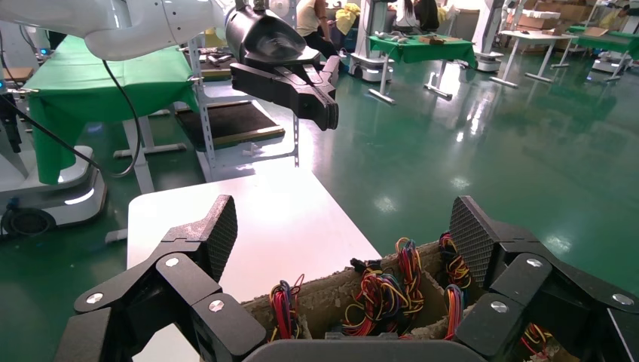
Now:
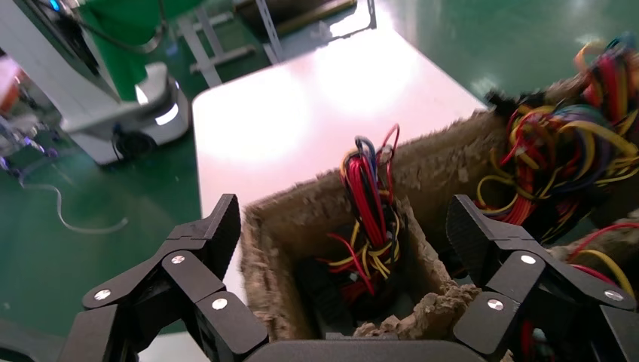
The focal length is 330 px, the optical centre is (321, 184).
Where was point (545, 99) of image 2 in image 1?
[380, 264]
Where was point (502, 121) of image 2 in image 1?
[359, 274]
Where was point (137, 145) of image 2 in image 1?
[30, 224]
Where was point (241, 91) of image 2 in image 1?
[178, 200]
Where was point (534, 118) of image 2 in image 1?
[371, 276]
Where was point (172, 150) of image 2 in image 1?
[72, 233]
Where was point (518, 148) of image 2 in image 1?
[364, 292]
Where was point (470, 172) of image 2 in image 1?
[342, 301]
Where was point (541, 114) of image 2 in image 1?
[375, 274]
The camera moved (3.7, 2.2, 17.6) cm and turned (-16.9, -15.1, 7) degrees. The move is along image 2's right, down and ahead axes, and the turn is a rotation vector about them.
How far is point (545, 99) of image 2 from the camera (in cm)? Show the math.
In image 1: (380, 264)
Lens distortion: small
With the camera's turn undone = (380, 264) rotated by (16.9, 15.1, -7) degrees = (478, 154)
Shift in x = 478 - 545 = -67 px
Pixels from centre = 478 - 321 = 157 px
Depth = (focal length · move right - pixels from centre · move ahead) / shift = (330 · 3.7 - 157 · 17.6) / (-67) = (1221 - 2763.2) / (-67) = -1542.2 / (-67) = 23.0 cm
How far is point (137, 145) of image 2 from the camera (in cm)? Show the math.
In image 1: (30, 224)
Lens distortion: small
With the camera's turn undone = (30, 224) rotated by (16.9, 15.1, -7) degrees = (159, 152)
Shift in x = 159 - 137 = 22 px
Pixels from centre = 159 - 321 = -162 px
Depth = (focal length · move right - pixels from centre · move ahead) / shift = (330 · 3.7 - (-162) · 17.6) / 22 = (1221 - (-2851.2)) / 22 = 4072.2 / 22 = 185.1 cm
